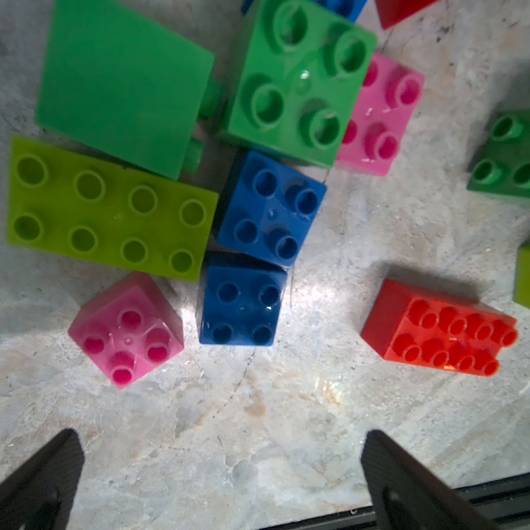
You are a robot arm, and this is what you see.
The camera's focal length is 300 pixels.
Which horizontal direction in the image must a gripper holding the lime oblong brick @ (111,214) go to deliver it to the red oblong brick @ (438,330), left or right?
right

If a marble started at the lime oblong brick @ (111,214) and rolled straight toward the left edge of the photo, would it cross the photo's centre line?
no

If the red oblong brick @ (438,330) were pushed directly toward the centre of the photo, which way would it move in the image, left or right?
left

